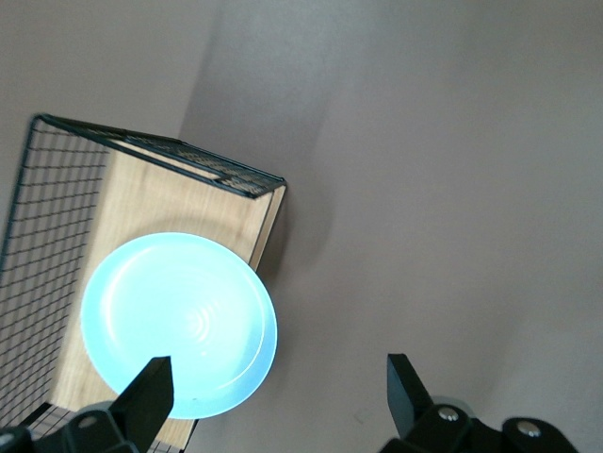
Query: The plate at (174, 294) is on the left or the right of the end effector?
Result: Left
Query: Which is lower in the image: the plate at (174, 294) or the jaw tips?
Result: The jaw tips
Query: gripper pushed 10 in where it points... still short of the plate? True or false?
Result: False
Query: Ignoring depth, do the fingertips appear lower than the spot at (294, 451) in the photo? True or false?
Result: False
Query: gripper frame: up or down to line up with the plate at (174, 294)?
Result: Down
